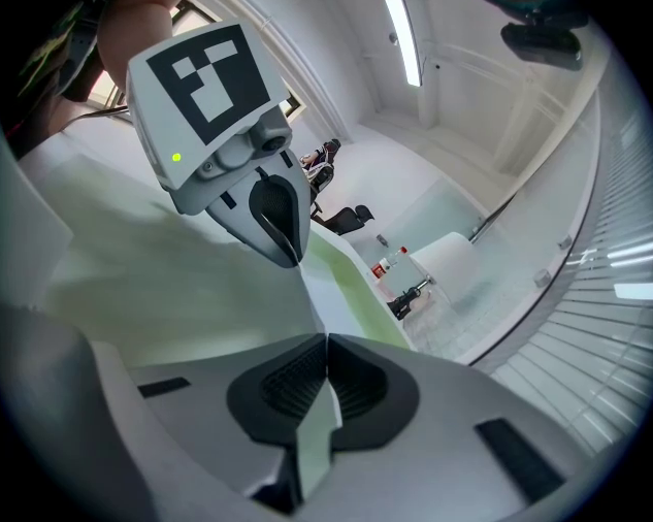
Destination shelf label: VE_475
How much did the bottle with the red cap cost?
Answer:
I can't tell the bottle's price from this photo.
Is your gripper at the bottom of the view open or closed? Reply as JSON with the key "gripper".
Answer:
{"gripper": "closed"}
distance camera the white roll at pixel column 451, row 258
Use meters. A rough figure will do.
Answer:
0.4 metres.
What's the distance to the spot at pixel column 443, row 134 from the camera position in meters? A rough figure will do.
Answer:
1.7 metres.
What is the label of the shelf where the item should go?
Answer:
VE_475
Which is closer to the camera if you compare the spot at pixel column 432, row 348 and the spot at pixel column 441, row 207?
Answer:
The spot at pixel column 432, row 348.
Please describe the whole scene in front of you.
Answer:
Your gripper is at the bottom of a wide, fisheye view, and a second gripper with a black-and-white square marker reaches in from the upper left. Beyond them are a pale surface, a white cylindrical object, a small bottle with a red cap and some black items. The room is mostly white, with a long bright light overhead and a ribbed white surface on the right.
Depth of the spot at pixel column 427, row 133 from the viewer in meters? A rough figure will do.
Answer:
1.8 metres.
